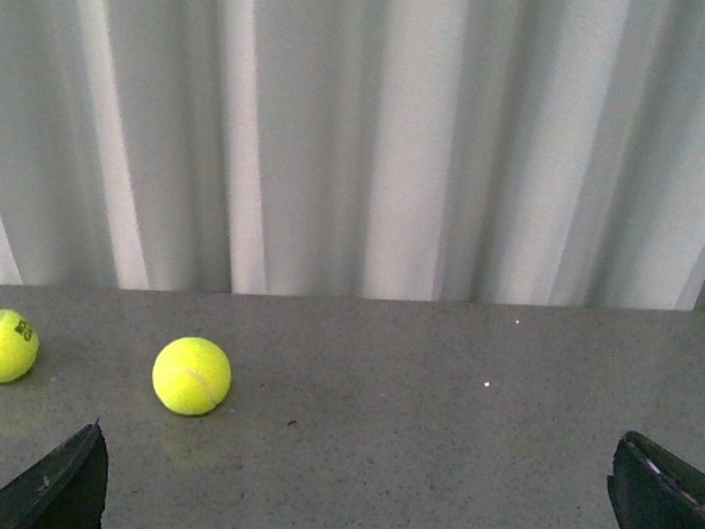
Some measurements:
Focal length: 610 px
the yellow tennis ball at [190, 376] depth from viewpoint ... 51 cm
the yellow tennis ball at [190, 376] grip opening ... 7 cm
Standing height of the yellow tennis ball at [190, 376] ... 6 cm
